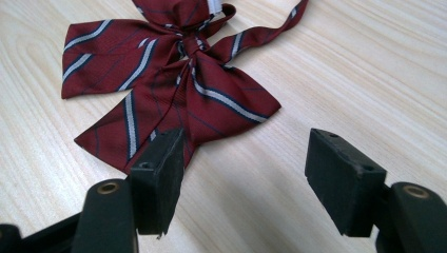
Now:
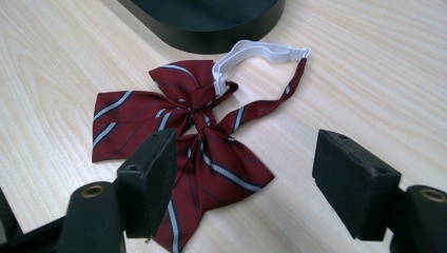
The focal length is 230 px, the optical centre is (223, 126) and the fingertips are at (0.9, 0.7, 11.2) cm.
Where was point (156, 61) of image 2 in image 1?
out of view
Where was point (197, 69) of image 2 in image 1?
out of view
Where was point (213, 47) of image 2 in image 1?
out of view
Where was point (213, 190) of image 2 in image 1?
[208, 119]
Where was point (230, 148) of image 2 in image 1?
[227, 74]
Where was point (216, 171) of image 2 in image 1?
[211, 96]
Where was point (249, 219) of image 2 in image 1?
[251, 155]
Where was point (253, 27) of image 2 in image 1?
out of view
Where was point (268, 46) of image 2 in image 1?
out of view
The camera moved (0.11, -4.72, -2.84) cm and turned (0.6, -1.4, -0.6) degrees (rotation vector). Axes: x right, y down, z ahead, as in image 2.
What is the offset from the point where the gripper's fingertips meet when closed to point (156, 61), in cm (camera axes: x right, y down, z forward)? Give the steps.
Match in image 1: out of view, so can't triangulate
Estimated depth ≈ 22.4 cm
Right of the camera = (x − centre x) × depth / focal length = (156 − 223) × 22.4 / 230 = -6.5 cm
Down from the camera = (y − centre y) × depth / focal length = (61 − 126) × 22.4 / 230 = -6.3 cm
Offset = (right, down, depth) − fingertips = (-6.5, -6.3, 22.4) − (0.9, 0.7, 11.2) = (-7.4, -7.0, 11.2) cm
Would the fingertips close on that exact spot? no
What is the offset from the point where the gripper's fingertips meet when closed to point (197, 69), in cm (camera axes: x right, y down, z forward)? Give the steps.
Match in image 1: out of view, so can't triangulate
Estimated depth ≈ 20.9 cm
Right of the camera = (x − centre x) × depth / focal length = (197 − 223) × 20.9 / 230 = -2.4 cm
Down from the camera = (y − centre y) × depth / focal length = (69 − 126) × 20.9 / 230 = -5.2 cm
Offset = (right, down, depth) − fingertips = (-2.4, -5.2, 20.9) − (0.9, 0.7, 11.2) = (-3.3, -5.9, 9.7) cm
Would the fingertips close on that exact spot? no
